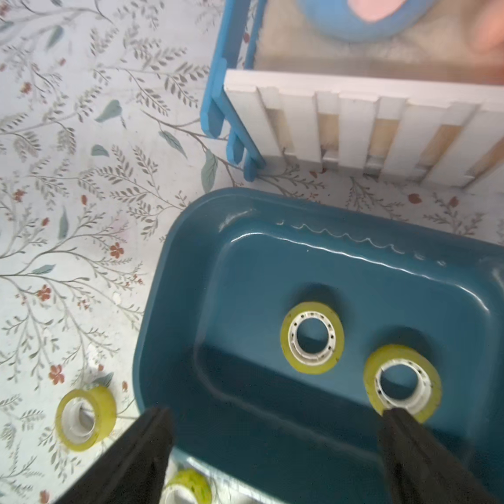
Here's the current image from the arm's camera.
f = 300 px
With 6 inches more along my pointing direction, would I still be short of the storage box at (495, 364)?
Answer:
No.
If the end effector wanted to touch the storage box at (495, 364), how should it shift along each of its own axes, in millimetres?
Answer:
Go 152 millimetres to the right, 65 millimetres down and 91 millimetres forward.
